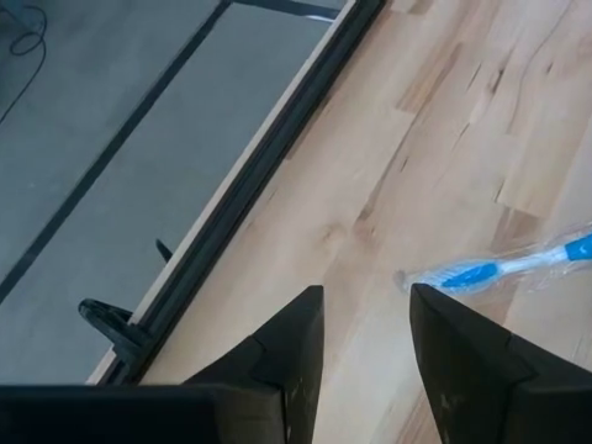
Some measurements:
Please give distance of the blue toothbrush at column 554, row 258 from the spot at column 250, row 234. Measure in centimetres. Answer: approx. 25.0 centimetres
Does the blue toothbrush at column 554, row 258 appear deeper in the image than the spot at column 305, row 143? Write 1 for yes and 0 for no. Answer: 0
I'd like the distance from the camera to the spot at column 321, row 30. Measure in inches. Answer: approx. 69.1 inches
